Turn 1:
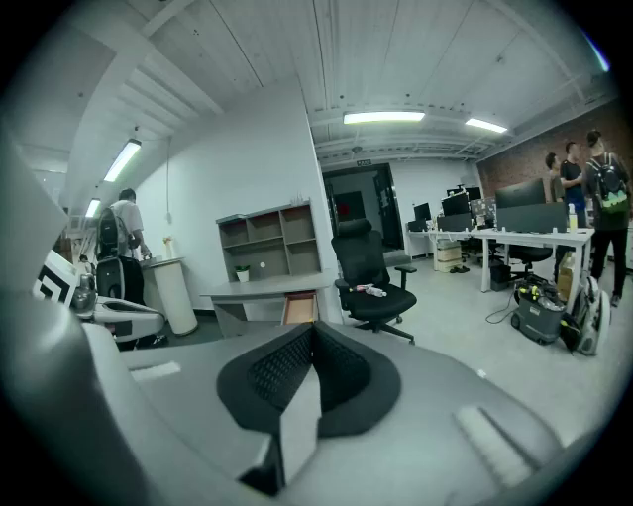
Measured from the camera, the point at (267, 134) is 3.9 ft away.
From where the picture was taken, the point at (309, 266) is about 4.2 ft away.
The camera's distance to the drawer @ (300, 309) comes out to 3.0 ft.
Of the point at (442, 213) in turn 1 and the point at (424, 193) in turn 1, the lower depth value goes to the point at (442, 213) in turn 1.
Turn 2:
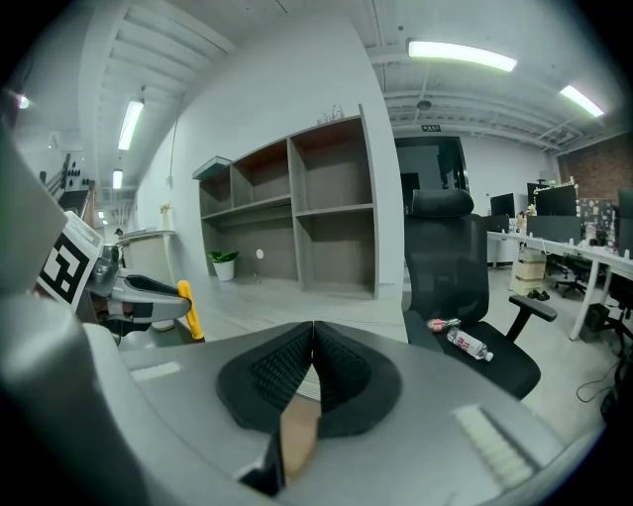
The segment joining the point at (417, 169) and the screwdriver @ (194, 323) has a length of 12.5 ft.
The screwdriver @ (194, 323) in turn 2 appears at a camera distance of 0.6 ft.
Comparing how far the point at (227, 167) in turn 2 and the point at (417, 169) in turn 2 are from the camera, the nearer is the point at (227, 167) in turn 2.
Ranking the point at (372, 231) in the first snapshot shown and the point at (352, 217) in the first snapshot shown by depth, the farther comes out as the point at (352, 217) in the first snapshot shown.
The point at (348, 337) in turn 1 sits 0.3 ft from the camera.
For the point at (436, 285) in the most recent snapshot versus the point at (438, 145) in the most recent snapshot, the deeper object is the point at (438, 145) in the most recent snapshot.
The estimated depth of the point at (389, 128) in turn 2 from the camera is 1.4 ft.
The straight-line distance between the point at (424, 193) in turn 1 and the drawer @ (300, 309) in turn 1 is 13.2 ft.
